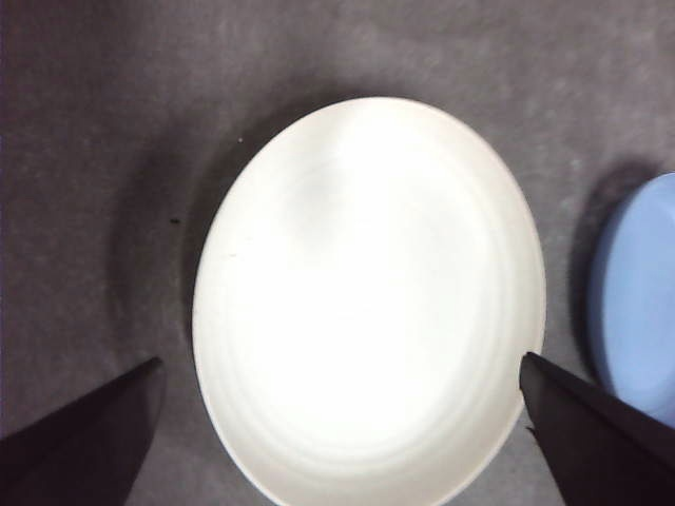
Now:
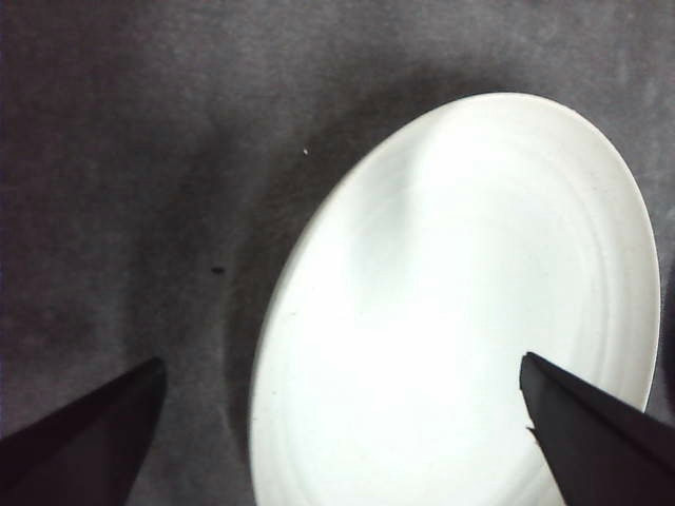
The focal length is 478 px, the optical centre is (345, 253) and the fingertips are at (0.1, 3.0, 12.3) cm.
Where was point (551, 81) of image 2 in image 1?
[439, 96]
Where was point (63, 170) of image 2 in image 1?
[67, 144]
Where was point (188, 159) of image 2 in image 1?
[154, 141]
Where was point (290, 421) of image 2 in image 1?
[231, 335]
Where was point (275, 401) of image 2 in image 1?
[218, 319]
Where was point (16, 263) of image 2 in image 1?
[32, 206]
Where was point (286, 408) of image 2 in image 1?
[227, 326]
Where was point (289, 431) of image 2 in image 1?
[230, 343]
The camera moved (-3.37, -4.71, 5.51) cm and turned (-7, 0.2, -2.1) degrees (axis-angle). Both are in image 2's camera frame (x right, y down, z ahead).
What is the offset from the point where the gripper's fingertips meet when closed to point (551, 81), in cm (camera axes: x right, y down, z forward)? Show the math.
Same point in image 1: (439, 96)
Lens distortion: small
With the camera's turn undone = (439, 96) rotated by (7, -0.2, 2.1) degrees = (449, 32)
Parallax in x = 449 − 551 = -102 px
Pixels from centre = 449 − 345 = 104 px
Depth = (focal length × move right − pixels from centre × move ahead) / parallax = (478 × (-3.37) − 104 × 5.51) / (-102) = (-1610.86 − 573.04) / (-102) = -2183.9 / (-102) = 21.4 cm
Right of the camera ≈ 9.1 cm
Down from the camera ≈ -7.6 cm
From the fingertips = (right, down, depth) − fingertips = (9.1, -7.6, 21.4) − (0.1, 3.0, 12.3) = (9.0, -10.6, 9.1) cm
Between the fingers? no
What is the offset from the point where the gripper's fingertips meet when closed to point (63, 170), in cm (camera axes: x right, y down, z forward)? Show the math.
Same point in image 1: (67, 144)
Lens distortion: small
With the camera's turn undone = (67, 144) rotated by (7, -0.2, 2.1) degrees = (60, 69)
Parallax in y = 69 − 170 = -101 px
Pixels from centre = 69 − 253 = -184 px
Depth = (focal length × move down − pixels from centre × move ahead) / parallax = (478 × (-4.71) − (-184) × 5.51) / (-101) = (-2251.38 − (-1013.84)) / (-101) = -1237.54 / (-101) = 12.3 cm
Right of the camera = (x − centre x) × depth / focal length = (63 − 345) × 12.3 / 478 = -7.3 cm
Down from the camera = (y − centre y) × depth / focal length = (170 − 253) × 12.3 / 478 = -2.1 cm
From the fingertips = (right, down, depth) − fingertips = (-7.3, -2.1, 12.3) − (0.1, 3.0, 12.3) = (-7.4, -5.1, 0.0) cm
Between the fingers? no
